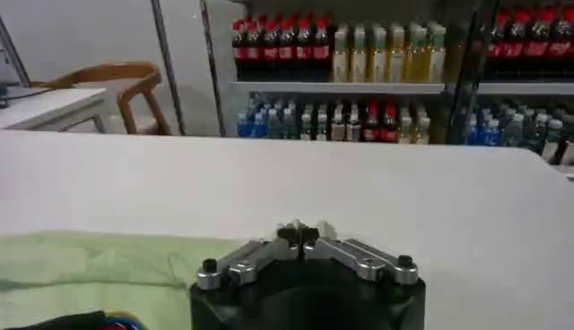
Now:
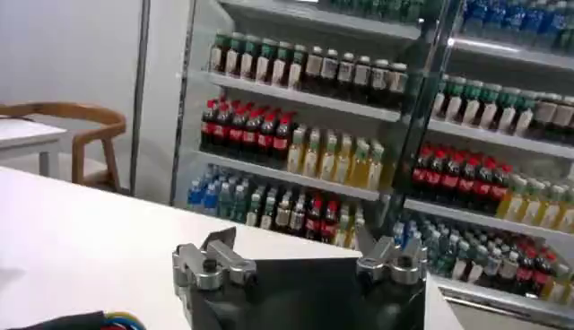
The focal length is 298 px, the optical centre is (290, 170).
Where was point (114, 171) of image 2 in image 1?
[163, 122]
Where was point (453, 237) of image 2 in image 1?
[540, 116]
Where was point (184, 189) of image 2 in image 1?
[232, 125]
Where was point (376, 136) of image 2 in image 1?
[432, 16]
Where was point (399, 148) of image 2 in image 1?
[466, 23]
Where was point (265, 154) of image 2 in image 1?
[308, 68]
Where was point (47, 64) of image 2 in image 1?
[69, 30]
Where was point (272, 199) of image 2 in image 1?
[323, 116]
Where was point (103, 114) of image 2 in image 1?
[136, 68]
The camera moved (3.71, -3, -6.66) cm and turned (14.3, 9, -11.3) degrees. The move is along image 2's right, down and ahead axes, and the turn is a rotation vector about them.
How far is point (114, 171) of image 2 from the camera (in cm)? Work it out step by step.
Match in image 1: (163, 122)
Lens distortion: small
With the camera's turn undone = (163, 122) rotated by (-14.3, -9, 11.3) degrees = (112, 165)
Shift in y = 165 - 171 = -6 px, too small to triangulate
Depth by eye: about 159.7 cm
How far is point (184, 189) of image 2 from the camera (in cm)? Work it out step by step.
Match in image 1: (232, 125)
Lens distortion: small
With the camera's turn undone = (232, 125) rotated by (-14.3, -9, 11.3) degrees = (186, 184)
Shift in y = 184 - 189 = -5 px, too small to triangulate
Depth by eye: about 149.6 cm
